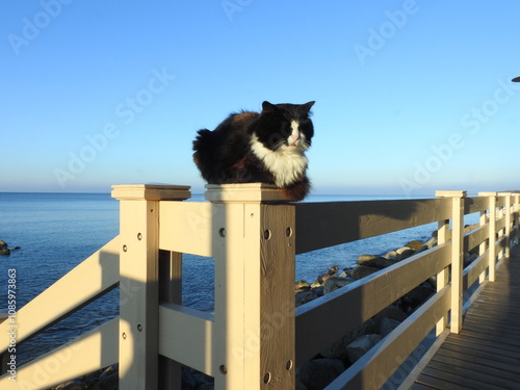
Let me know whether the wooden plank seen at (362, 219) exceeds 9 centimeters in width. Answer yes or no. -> Yes
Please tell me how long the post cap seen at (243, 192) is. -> I'd say 24 centimeters.
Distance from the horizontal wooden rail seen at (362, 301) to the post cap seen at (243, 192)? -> They're about 97 centimeters apart.
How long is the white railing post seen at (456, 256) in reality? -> It measures roughly 111 centimeters.
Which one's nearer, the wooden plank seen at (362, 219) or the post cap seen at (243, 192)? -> It looks like the post cap is nearer.
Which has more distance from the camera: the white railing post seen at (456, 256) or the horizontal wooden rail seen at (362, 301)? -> Farther: the white railing post
